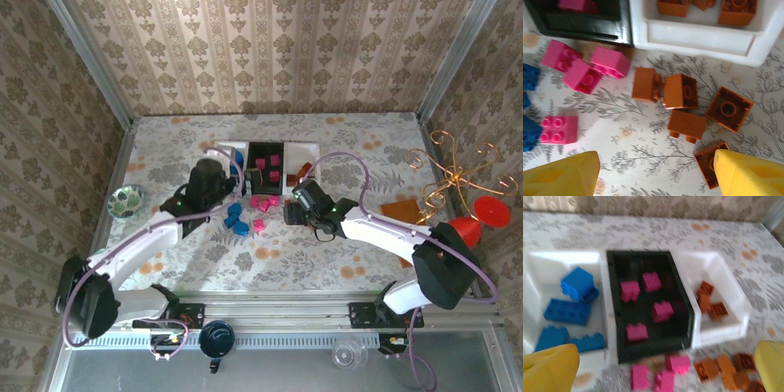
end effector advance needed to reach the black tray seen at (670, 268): 23.9 centimetres
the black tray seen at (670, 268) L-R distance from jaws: 1.2 centimetres right
